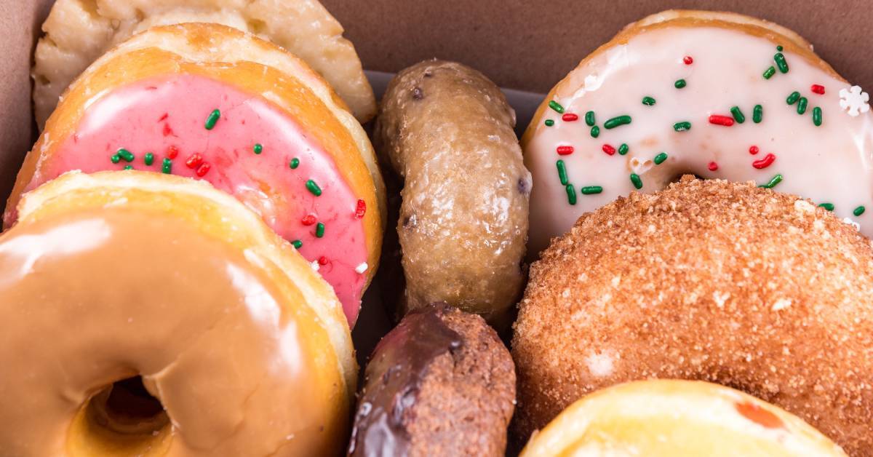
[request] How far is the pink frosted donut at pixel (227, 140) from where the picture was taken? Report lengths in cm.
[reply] 27.0 cm
